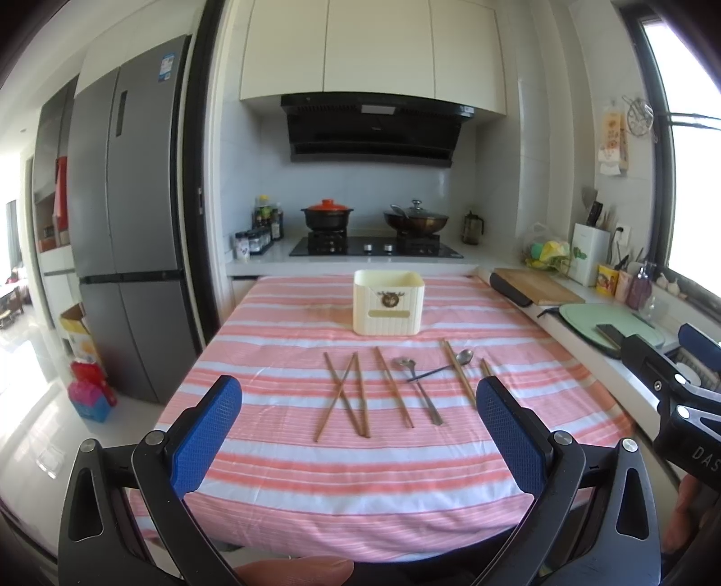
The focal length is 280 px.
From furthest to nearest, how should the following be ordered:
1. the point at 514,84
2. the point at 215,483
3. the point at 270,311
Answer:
1. the point at 514,84
2. the point at 270,311
3. the point at 215,483

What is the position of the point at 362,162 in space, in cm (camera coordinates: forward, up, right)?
(141.9, 75.2, 2.7)

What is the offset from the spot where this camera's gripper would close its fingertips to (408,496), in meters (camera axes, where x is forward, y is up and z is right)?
(0.141, -0.205, 0.061)

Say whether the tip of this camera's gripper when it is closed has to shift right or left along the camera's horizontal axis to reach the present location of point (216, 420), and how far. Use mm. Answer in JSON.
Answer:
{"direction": "left", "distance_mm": 51}

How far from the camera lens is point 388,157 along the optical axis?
52.67 inches

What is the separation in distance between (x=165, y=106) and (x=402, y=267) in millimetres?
1175

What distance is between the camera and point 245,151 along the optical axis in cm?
112.7

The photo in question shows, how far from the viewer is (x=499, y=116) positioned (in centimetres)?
103.7

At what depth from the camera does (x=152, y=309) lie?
3.276 ft

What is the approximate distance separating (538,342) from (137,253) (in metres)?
1.472

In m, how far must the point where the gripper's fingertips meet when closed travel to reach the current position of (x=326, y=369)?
0.411

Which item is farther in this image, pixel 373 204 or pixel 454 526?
pixel 373 204

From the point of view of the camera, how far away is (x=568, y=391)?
0.419 m

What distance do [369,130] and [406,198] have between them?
45.3cm

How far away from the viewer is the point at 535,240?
1.034 meters

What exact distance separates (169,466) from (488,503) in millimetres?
358

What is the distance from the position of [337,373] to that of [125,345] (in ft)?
4.302

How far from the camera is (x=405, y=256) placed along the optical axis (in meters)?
1.129

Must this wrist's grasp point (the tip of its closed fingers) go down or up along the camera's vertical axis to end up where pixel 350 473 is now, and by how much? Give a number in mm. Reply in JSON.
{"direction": "down", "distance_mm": 190}

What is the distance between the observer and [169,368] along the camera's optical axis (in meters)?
1.114

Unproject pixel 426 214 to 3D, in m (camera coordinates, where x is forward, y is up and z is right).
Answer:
(1.206, 0.384, 0.312)

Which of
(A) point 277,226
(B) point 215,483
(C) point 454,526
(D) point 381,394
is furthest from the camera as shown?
(A) point 277,226

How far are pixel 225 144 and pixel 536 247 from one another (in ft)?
4.413

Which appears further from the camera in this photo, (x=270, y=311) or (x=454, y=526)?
(x=270, y=311)

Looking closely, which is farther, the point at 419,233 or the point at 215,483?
the point at 419,233

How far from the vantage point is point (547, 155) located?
0.964 metres

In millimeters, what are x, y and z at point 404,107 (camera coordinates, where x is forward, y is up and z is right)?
(1008, 845, 206)
